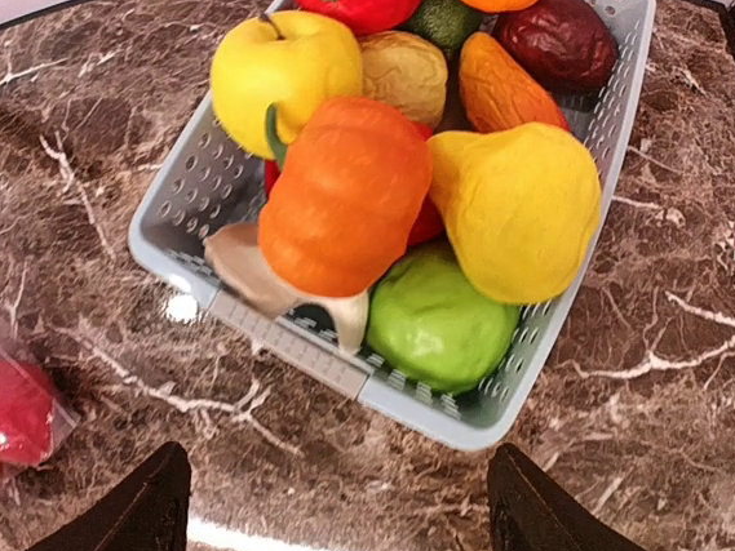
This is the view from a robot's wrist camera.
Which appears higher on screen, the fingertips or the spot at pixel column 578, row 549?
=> In the camera image, the fingertips appear higher than the spot at pixel column 578, row 549.
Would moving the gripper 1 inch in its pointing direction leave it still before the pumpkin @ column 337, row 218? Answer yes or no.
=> Yes
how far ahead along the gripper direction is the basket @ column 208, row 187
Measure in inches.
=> The basket @ column 208, row 187: 7.2 inches.
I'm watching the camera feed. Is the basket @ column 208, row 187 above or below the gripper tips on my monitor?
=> The basket @ column 208, row 187 appears above the gripper tips in the frame.
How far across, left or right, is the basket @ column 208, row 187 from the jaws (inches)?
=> That's 3.1 inches to the left.
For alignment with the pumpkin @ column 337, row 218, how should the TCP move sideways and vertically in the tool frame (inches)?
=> Slide 0.0 inches to the left and 1.3 inches up.
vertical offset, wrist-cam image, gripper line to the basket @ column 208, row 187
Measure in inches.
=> Moving 0.3 inches up aligns it.
